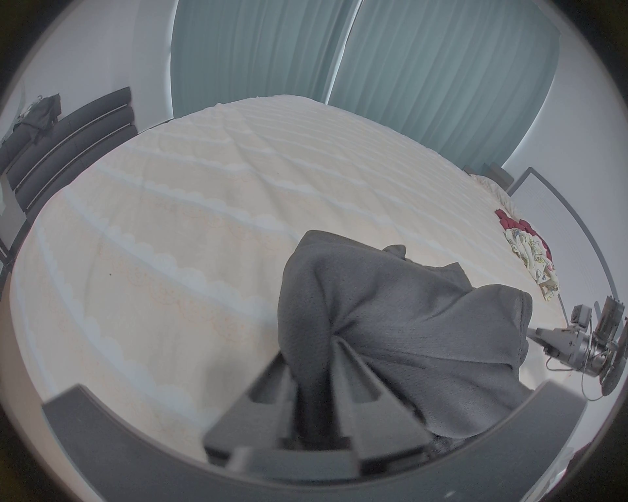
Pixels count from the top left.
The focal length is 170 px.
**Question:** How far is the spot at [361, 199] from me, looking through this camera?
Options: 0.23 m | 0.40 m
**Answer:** 0.23 m

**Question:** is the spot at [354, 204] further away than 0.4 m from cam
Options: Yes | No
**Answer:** No

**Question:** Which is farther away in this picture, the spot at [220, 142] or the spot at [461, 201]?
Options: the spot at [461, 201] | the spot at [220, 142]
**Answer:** the spot at [461, 201]

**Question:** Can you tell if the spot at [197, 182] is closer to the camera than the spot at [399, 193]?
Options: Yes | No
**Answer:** Yes

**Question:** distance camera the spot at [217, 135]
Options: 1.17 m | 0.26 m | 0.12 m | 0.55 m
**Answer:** 0.26 m

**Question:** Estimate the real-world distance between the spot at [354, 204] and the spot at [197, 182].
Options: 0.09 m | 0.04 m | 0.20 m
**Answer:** 0.20 m

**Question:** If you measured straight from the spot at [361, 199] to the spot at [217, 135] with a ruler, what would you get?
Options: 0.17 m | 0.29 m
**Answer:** 0.29 m

